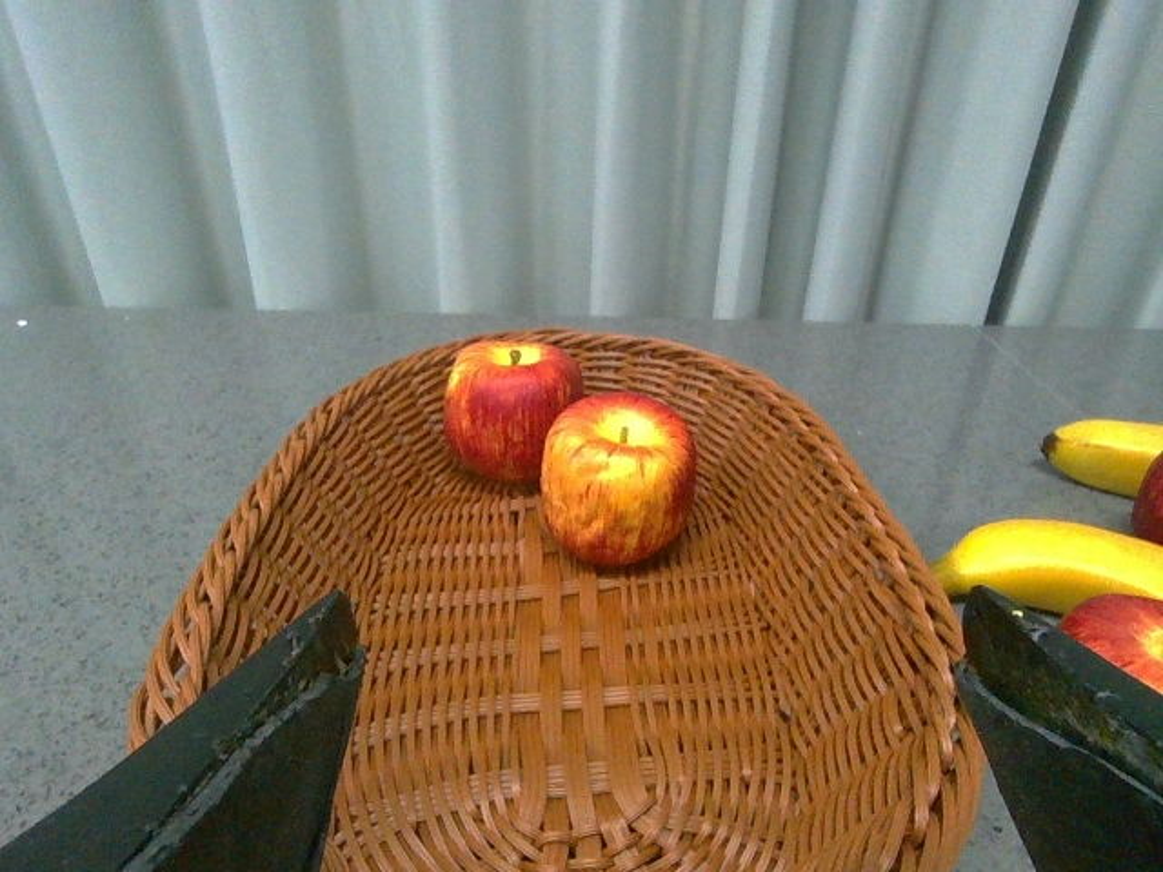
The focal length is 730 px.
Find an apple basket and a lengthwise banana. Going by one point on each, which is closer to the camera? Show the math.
Apple basket: pixel (733, 700), depth ≈ 26.2 cm
Lengthwise banana: pixel (1109, 455), depth ≈ 39.5 cm
Depths: 26.2 < 39.5
Closer: apple basket
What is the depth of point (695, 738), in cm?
24.8
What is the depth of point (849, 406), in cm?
50.1
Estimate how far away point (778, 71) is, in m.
0.544
